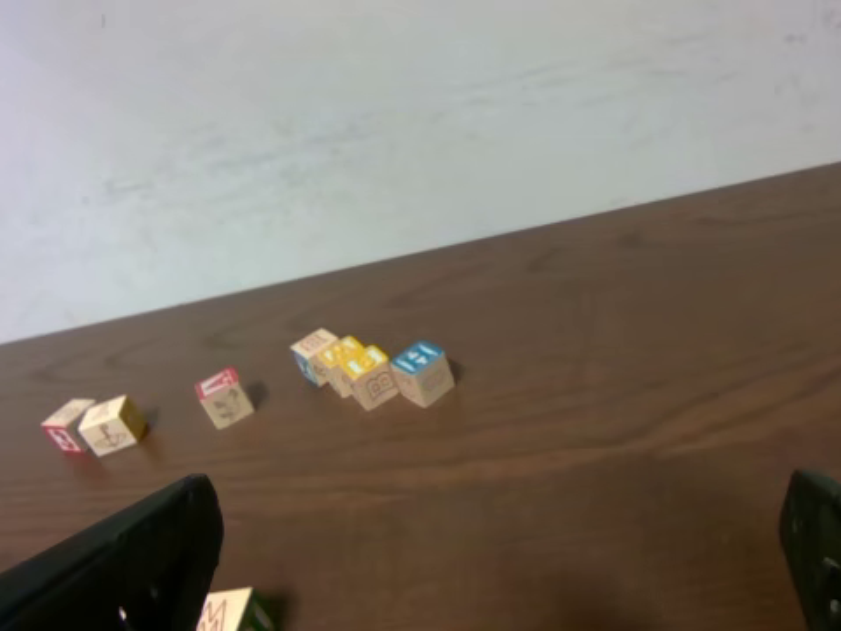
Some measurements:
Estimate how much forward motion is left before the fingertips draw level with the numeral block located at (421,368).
The numeral block located at (421,368) is 25.8 centimeters ahead.
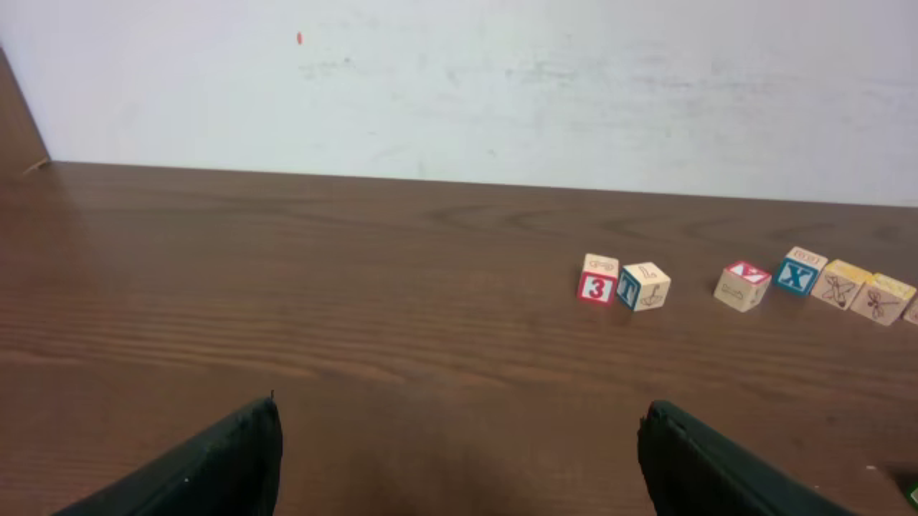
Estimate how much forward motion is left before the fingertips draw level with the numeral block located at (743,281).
The numeral block located at (743,281) is 27.7 centimeters ahead.
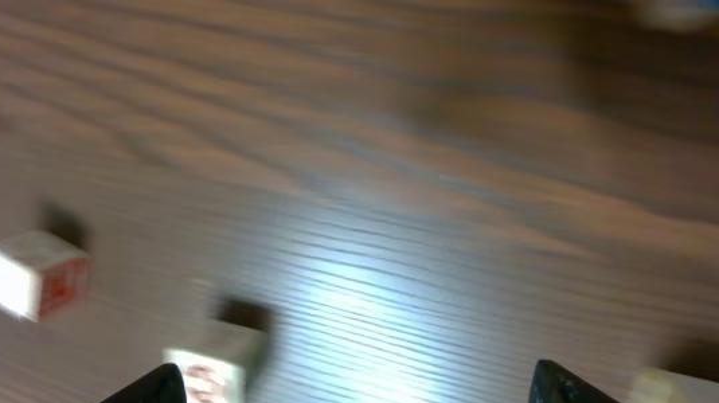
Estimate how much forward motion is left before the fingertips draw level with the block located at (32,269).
The block located at (32,269) is 10.4 centimeters ahead.
